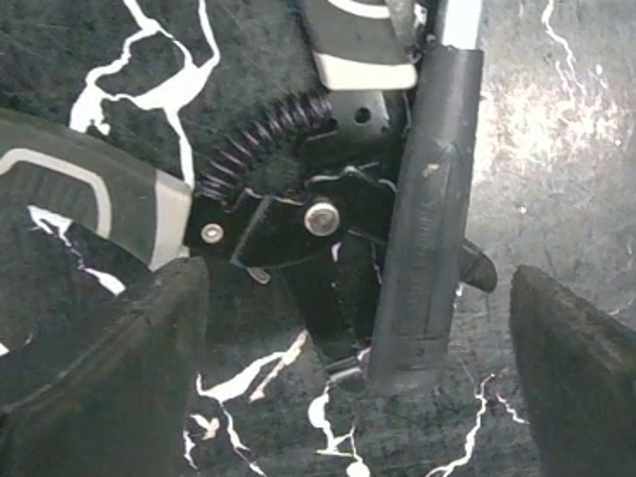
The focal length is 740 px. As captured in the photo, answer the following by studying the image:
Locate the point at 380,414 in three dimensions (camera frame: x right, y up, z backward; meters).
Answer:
(0.017, -0.046, -0.196)

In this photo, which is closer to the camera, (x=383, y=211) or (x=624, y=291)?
(x=383, y=211)

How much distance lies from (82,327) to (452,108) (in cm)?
8.4

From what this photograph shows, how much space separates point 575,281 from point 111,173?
0.383 ft

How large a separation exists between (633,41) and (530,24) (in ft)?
0.09

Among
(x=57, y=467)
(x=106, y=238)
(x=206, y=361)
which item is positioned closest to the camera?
(x=57, y=467)

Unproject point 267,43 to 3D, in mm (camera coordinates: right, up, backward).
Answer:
(-11, 42, -157)

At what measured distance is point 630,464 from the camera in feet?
0.27

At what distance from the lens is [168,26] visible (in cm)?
15.5

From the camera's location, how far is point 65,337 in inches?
4.14

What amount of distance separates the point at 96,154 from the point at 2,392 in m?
0.08

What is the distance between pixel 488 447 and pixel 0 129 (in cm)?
14.6

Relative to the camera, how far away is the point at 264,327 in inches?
7.21

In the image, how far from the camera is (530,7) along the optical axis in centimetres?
16.1

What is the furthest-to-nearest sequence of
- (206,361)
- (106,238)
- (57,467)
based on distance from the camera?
(206,361) → (106,238) → (57,467)

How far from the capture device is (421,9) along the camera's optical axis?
15.9cm

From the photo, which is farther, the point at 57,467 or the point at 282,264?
the point at 282,264

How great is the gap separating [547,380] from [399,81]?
0.07 meters

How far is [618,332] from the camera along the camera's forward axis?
10.3cm

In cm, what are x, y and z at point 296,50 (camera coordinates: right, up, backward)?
(-0.4, 4.1, -15.8)

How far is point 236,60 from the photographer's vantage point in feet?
0.52

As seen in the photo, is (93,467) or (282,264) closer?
(93,467)

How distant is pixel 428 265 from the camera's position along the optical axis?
160 mm
